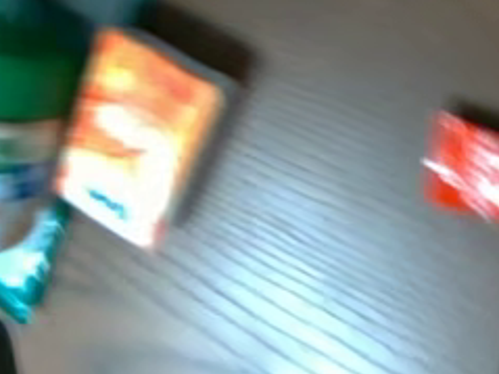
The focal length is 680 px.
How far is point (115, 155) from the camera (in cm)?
26.6
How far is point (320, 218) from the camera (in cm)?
26.7
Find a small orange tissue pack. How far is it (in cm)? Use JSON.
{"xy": [153, 101], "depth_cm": 25.7}
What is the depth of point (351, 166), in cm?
25.9
